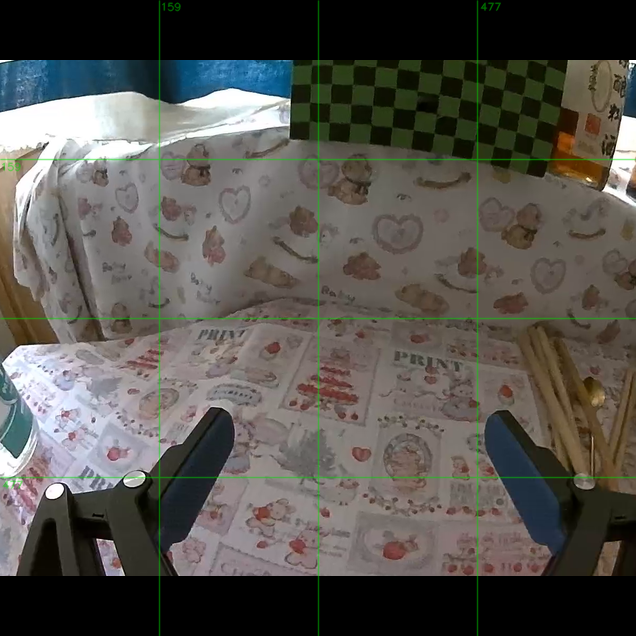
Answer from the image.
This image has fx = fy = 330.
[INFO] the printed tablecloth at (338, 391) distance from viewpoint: 21.0 cm
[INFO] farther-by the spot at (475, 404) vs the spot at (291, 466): 3.2 cm
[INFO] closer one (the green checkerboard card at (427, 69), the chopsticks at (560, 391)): the green checkerboard card
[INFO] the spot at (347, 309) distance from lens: 28.4 cm
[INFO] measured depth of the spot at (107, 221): 28.7 cm
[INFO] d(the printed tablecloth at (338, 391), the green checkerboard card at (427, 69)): 21.3 cm
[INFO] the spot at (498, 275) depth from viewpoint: 22.8 cm
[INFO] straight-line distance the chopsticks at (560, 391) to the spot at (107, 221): 45.1 cm
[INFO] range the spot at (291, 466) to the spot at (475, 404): 12.7 cm
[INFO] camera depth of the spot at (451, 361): 23.1 cm
